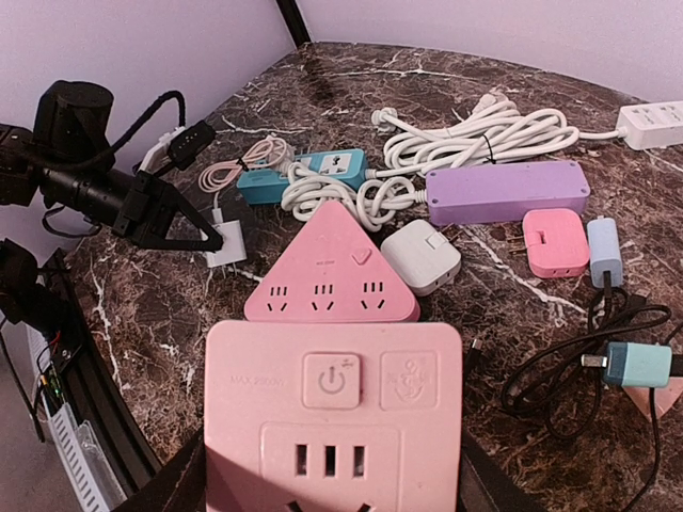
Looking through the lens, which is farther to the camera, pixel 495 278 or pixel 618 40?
pixel 618 40

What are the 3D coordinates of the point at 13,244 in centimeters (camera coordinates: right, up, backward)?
(-42.6, 1.6, -36.1)

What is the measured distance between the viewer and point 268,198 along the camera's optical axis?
17.02 inches

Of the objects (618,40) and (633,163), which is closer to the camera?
(633,163)

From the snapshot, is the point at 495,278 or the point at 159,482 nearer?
the point at 159,482

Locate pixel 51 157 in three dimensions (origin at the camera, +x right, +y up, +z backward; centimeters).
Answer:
(-26.6, 9.5, -26.9)

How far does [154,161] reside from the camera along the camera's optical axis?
0.329 m

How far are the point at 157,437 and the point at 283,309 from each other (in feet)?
0.603

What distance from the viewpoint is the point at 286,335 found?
0.078 meters

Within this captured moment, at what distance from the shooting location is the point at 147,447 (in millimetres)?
294

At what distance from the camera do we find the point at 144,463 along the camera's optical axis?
28.5cm

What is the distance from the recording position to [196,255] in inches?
16.87

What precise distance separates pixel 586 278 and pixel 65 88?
0.491 m

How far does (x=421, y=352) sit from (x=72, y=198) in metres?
0.359

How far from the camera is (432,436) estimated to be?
0.072 m

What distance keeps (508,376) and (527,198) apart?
0.511 feet

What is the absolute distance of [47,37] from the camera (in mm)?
406

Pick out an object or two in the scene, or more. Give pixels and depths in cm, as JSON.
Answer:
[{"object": "purple strip", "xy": [508, 190], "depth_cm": 30.4}, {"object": "pink square socket", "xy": [333, 405], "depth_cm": 7.3}, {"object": "white cube adapter", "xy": [422, 256], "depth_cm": 31.1}, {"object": "teal USB socket", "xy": [337, 164], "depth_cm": 39.5}, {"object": "small white plug", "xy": [226, 243], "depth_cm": 36.3}, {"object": "pink triangular strip", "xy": [333, 272], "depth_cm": 30.4}]
